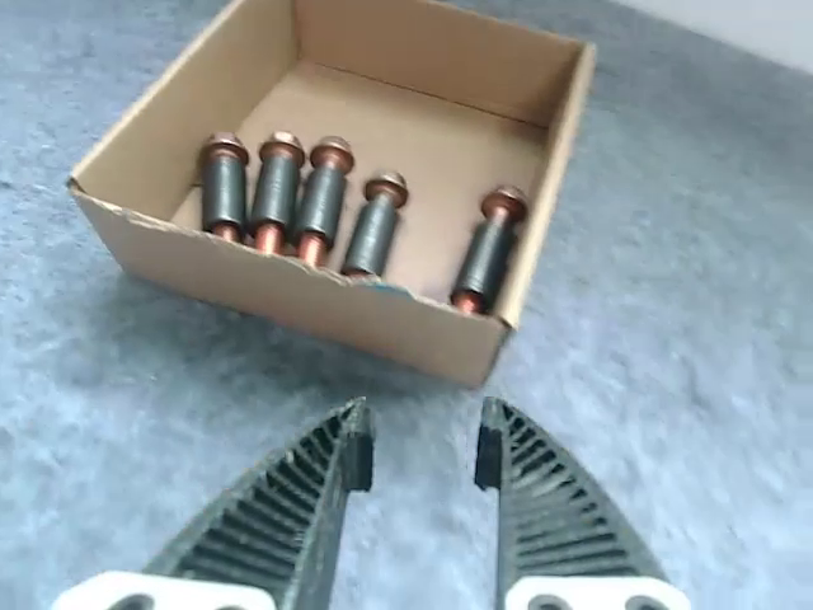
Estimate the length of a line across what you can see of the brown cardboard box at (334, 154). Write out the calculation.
Physical size ≈ 15.2 cm
Edges: (143, 96), (548, 220)
Apparent size = √((548 - 143)² + (220 - 96)²) = 424 px
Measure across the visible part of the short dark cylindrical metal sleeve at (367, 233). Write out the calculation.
Physical size ≈ 1.5 cm
Edges: (354, 230), (391, 241)
Apparent size = √((391 - 354)² + (241 - 230)²) = 39 px
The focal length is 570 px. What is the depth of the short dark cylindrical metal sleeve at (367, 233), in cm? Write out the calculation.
Depth = focal length × physical size / apparent size = 570 × 1.5 / 39 = 21.9 cm
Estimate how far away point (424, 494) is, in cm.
19.3
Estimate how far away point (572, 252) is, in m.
0.25
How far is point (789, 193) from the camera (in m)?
0.28
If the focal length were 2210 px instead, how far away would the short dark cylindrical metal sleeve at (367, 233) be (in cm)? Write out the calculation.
Depth = focal length × physical size / apparent size = 2210 × 1.5 / 39 = 85.0 cm
